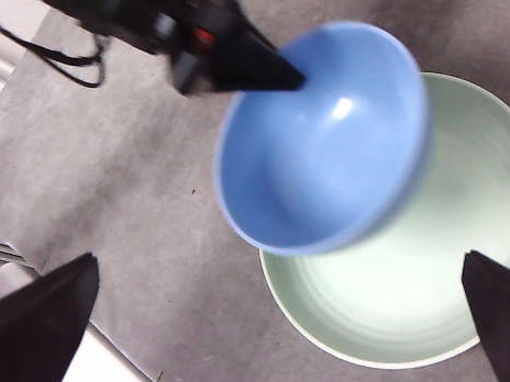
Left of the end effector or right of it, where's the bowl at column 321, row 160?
Right.
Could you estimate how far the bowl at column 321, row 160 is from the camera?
330mm.
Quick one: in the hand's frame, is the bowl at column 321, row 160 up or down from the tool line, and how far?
Down by 55mm.
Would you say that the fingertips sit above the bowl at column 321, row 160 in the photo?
No.
